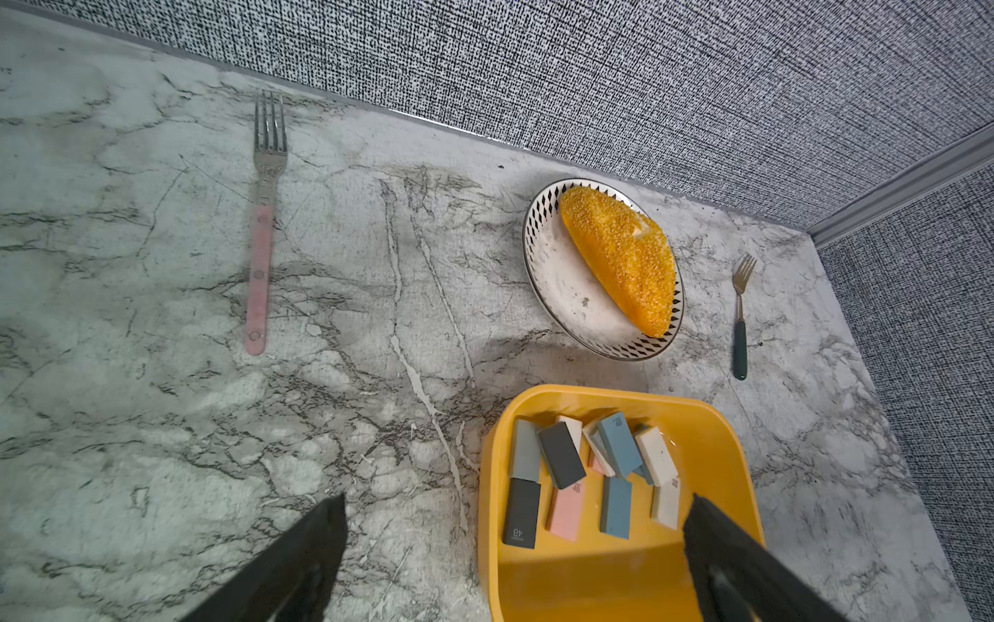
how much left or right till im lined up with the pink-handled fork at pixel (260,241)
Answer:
Left by 0.192 metres.
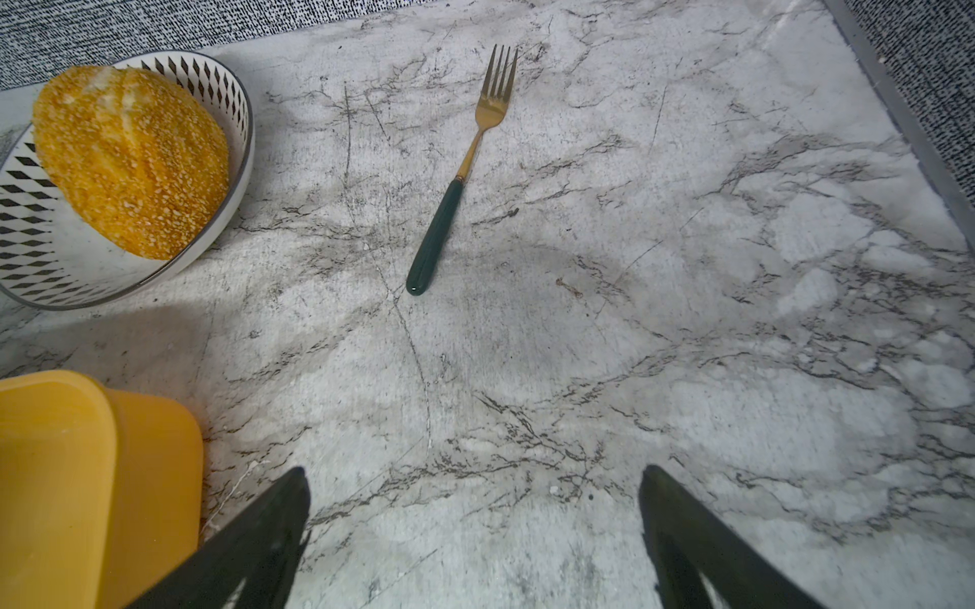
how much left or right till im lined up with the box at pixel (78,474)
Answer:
Left by 0.251 metres.
